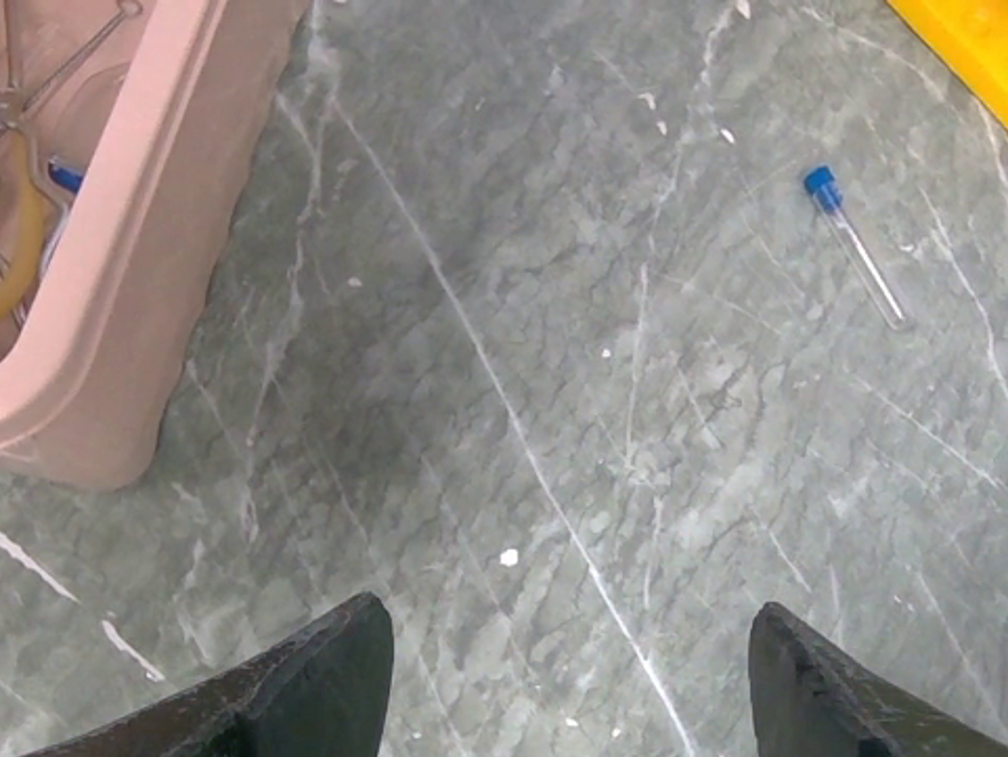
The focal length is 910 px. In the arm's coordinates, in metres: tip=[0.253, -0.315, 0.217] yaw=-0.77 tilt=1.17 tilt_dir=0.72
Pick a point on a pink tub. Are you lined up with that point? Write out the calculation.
Pink tub: pixel (17, 418)
Spot straight below the gripper: (485, 700)
Error right in the image ≈ -0.116 m
Error up in the image ≈ 0.049 m
Image right, in the arm's axes = (cos(yaw), sin(yaw)) = (cos(-0.77), sin(-0.77)) = (0.718, -0.696)
Image up, in the arm's axes = (-sin(yaw), cos(yaw)) = (0.696, 0.718)
Move = error right × image right + error up × image up = -0.116 × (0.718, -0.696) + 0.049 × (0.696, 0.718) = (-0.049, 0.116) m
New position = tip + move = (0.253, -0.315) + (-0.049, 0.116) = (0.204, -0.199) m
Length of the move = √((-0.049)² + 0.116²) = 0.126 m
Lined up (within 0.02 m)? 0.126 ≥ 0.02, so no
